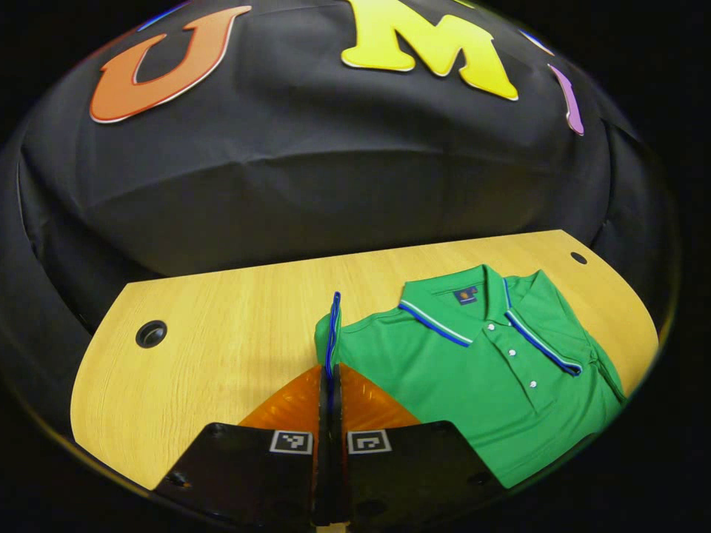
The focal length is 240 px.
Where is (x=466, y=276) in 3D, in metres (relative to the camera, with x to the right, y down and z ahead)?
(0.161, 0.016, 0.316)

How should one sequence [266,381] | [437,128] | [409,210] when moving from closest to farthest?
[266,381]
[437,128]
[409,210]

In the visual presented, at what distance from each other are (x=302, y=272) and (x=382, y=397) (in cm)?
26.5

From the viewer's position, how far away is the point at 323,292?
0.304 meters

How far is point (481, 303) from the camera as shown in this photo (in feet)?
0.906

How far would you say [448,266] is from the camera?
35.3 centimetres

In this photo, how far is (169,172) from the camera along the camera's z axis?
0.230m

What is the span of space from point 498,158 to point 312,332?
0.445 metres

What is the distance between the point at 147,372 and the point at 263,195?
0.305 m

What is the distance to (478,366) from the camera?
0.635ft

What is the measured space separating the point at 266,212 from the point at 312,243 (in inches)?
3.68

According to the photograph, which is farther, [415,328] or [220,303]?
[220,303]

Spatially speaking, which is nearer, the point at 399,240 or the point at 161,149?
the point at 161,149

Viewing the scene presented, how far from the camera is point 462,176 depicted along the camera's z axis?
13.56 inches

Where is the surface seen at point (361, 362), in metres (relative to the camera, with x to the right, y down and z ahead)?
(0.007, 0.102, 0.206)

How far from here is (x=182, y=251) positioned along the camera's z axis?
1.006 ft

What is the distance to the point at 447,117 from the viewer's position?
274 millimetres

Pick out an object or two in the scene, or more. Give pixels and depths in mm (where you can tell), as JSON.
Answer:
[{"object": "blue-edged sleeve", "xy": [330, 333]}, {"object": "green shirt", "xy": [492, 385], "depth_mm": 169}, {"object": "wooden desk", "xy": [210, 355], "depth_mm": 203}]
